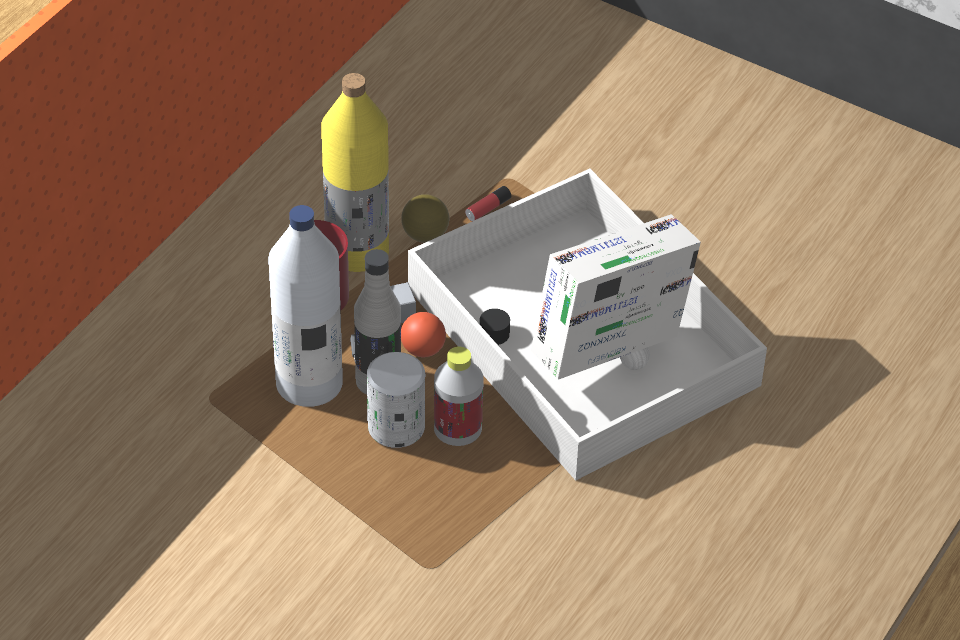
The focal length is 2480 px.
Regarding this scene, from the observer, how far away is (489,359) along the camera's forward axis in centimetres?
324.9

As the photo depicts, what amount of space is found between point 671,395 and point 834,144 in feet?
2.05

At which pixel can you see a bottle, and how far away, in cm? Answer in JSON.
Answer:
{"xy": [375, 316], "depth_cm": 315.1}

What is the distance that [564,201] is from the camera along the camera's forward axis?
11.345ft

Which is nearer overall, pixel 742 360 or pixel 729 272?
pixel 742 360

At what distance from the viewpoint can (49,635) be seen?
9.808ft

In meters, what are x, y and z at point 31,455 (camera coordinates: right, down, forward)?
(-0.575, 0.174, 3.180)

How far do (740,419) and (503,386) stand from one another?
0.31 meters

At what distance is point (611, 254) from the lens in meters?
3.15

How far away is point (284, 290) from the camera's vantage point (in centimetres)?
309.2

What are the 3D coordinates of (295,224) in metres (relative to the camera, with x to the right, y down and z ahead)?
(-0.226, -0.117, 3.042)

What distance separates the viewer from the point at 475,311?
336.2 cm

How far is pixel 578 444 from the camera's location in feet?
10.22

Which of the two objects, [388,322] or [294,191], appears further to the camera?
[294,191]

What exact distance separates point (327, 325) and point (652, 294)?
1.384 feet

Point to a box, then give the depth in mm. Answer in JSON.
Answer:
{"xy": [614, 296], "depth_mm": 3156}

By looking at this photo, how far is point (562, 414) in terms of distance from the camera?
324.0cm

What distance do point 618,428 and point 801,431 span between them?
258 mm

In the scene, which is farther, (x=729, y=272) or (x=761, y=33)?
(x=761, y=33)
